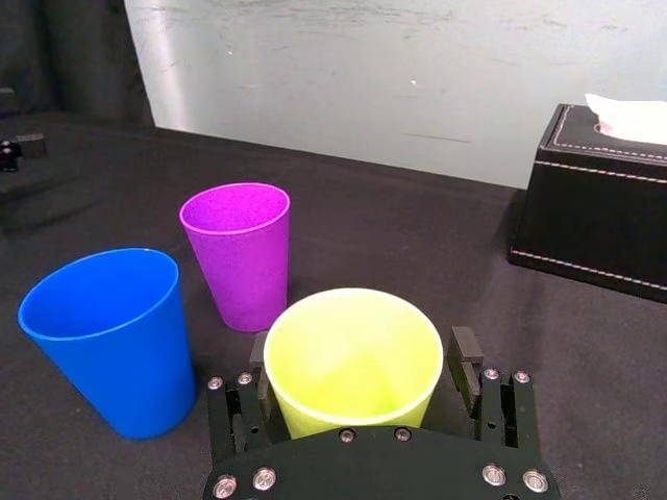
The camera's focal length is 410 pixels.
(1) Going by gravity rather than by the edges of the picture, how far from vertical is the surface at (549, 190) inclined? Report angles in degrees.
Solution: 3
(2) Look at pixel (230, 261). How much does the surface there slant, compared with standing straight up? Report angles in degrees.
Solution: 6
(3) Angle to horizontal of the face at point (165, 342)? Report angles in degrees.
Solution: 83
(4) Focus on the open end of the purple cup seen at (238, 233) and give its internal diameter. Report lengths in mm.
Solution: 60
